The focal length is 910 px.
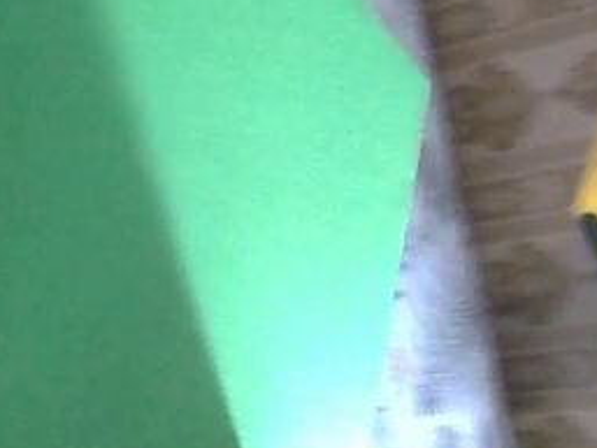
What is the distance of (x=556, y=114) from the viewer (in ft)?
2.268

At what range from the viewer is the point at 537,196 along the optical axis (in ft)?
2.312

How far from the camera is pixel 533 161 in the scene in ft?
2.303

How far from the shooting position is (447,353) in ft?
1.995

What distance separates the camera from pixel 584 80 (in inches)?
26.74

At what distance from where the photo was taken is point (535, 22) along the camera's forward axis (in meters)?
0.689

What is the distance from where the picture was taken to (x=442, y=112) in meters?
0.688

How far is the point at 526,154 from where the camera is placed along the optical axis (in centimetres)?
70.4

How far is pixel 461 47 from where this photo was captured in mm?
716
